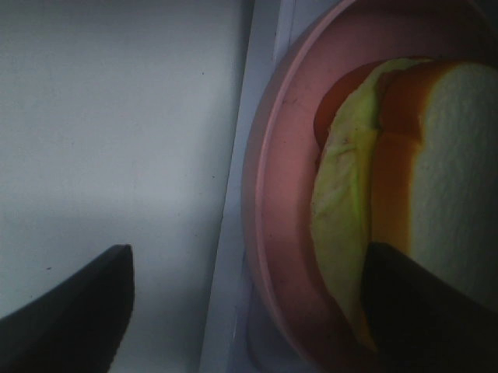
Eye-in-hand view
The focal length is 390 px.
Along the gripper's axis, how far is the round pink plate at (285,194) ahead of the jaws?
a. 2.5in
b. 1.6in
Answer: a
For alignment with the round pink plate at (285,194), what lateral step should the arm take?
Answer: 0.7in to the right.
